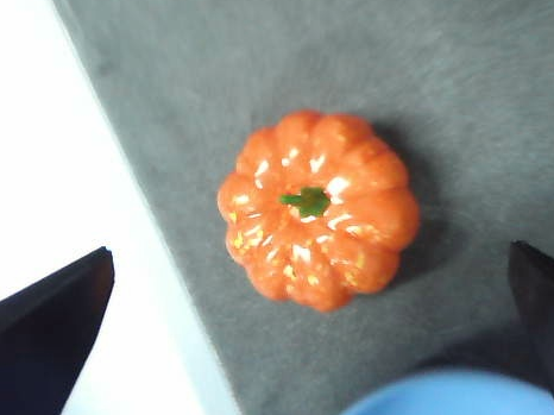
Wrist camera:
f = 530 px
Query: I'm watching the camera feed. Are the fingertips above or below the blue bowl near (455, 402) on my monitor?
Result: above
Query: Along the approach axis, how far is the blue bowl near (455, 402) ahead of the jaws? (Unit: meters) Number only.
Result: 0.046
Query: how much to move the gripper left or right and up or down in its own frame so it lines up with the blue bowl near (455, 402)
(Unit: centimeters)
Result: 5.3 to the right, 9.4 down
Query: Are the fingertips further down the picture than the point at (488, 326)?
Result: no
